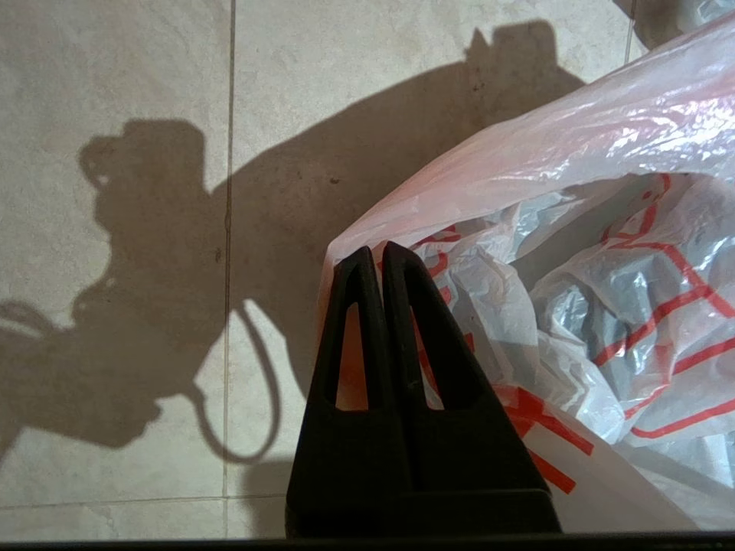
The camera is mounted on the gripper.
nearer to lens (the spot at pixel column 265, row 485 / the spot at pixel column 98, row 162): The spot at pixel column 98, row 162
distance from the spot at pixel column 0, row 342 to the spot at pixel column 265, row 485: 222 mm
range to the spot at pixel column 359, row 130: 367 mm
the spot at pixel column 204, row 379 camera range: 369 mm
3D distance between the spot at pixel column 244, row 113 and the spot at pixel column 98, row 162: 105 mm
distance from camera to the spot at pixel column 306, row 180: 365 mm
